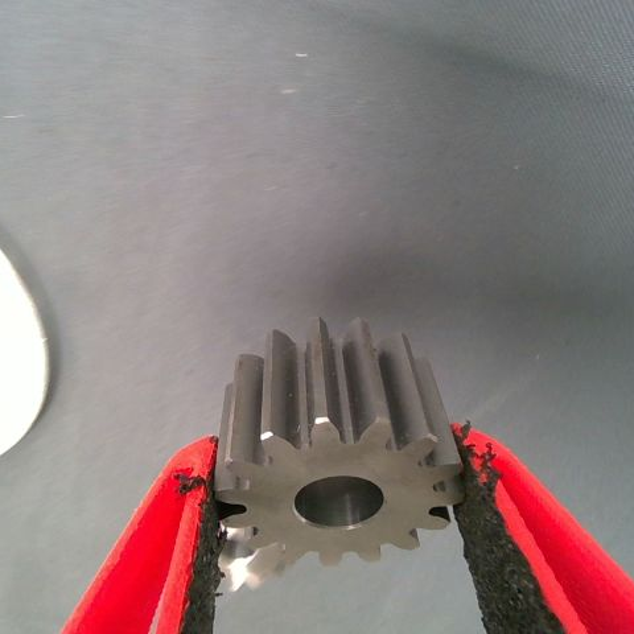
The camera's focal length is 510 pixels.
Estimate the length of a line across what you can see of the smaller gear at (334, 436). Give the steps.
Real span ≈ 4.1 cm
Opposite edges: (327, 328), (343, 552)
Span in the image = √((343 − 327)² + (552 − 328)²) = 225 px
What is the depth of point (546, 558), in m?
0.07
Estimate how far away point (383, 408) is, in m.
0.08
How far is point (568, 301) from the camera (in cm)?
17.9
